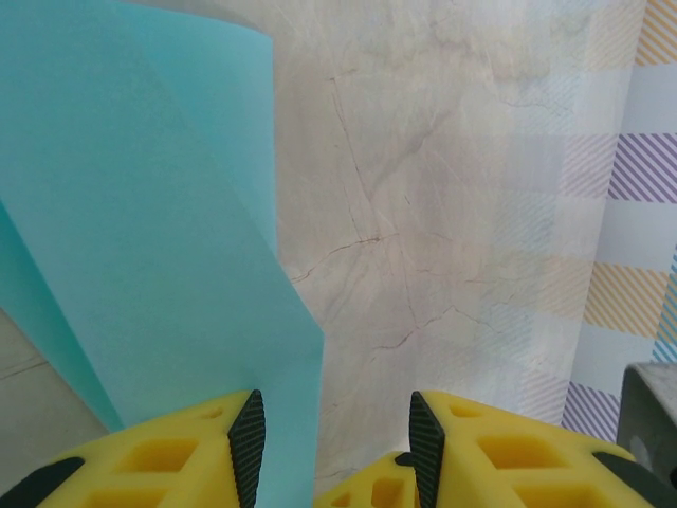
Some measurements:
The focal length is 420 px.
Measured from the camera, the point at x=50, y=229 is 0.069 m away.
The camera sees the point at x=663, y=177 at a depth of 0.524 m.
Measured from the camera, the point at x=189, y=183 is 0.084 m away.
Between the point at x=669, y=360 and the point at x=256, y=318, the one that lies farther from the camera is the point at x=669, y=360.
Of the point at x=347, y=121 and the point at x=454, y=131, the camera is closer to the point at x=347, y=121.
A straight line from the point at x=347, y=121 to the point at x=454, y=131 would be 0.074 m long.
